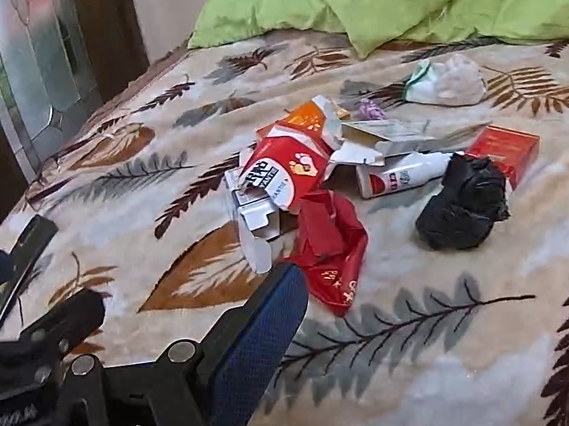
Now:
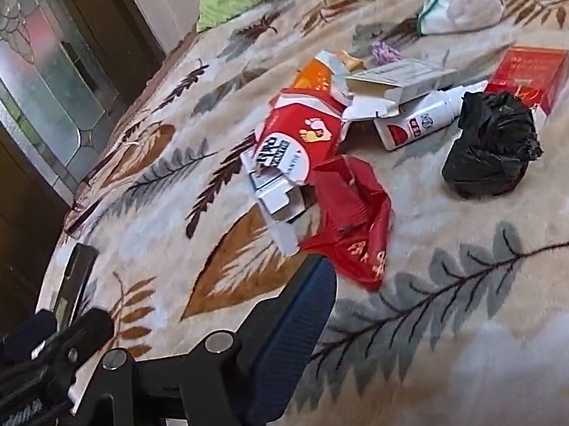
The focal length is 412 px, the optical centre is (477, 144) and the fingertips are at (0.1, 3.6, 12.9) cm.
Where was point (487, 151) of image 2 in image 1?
[462, 207]
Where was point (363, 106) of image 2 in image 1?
[352, 152]
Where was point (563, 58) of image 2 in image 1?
[534, 143]
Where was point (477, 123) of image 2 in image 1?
[458, 182]
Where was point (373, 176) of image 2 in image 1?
[354, 214]
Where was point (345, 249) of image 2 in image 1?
[318, 274]
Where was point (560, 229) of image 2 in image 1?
[516, 284]
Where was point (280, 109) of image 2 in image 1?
[272, 138]
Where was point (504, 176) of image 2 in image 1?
[472, 233]
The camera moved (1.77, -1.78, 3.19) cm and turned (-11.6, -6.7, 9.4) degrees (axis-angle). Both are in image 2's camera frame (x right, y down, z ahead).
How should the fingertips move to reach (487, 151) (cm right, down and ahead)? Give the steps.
In image 1: (462, 207)
Lens distortion: small
Corrected for the turn = (462, 207) rotated by (11.6, 6.7, -9.4) degrees = (514, 121)
Disparity in y = 121 - 151 = -30 px
Pixels from centre = 121 - 144 = -23 px
Depth = (focal length · move down - pixels from centre · move ahead) / disparity = (412 · (-1.78) - (-23) · 3.19) / (-30) = (-733.36 - (-73.37)) / (-30) = -659.99 / (-30) = 22.0 cm
Right of the camera = (x - centre x) · depth / focal length = (487 - 477) · 22.0 / 412 = 0.5 cm
Down from the camera = (y - centre y) · depth / focal length = (151 - 144) · 22.0 / 412 = 0.4 cm
From the fingertips = (right, down, depth) - fingertips = (0.5, 0.4, 22.0) - (0.1, 3.6, 12.9) = (0.4, -3.2, 9.1) cm
Is that point where the fingertips would close? no
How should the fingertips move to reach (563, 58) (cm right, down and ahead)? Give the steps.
In image 1: (534, 143)
Lens distortion: too large to triangulate
Depth by eye ≈ 33.1 cm
Right of the camera ≈ 7.1 cm
Down from the camera ≈ -7.1 cm
From the fingertips = (right, down, depth) - fingertips = (7.1, -7.1, 33.1) - (0.1, 3.6, 12.9) = (7.0, -10.7, 20.2) cm
Is that point where the fingertips would close? no
